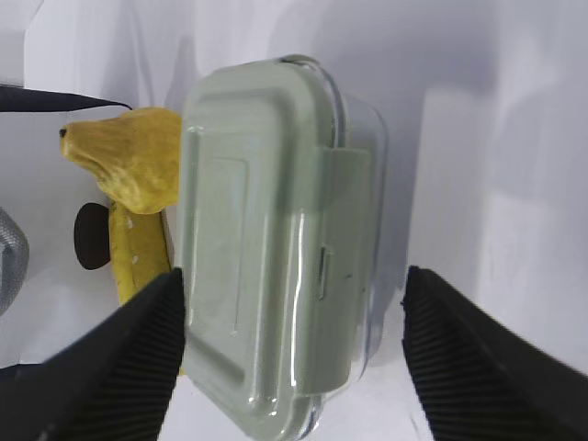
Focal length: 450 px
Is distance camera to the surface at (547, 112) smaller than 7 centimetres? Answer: No
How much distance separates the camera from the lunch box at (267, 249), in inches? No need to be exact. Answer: 6 inches
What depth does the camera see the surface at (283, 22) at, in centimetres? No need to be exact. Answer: 24 centimetres
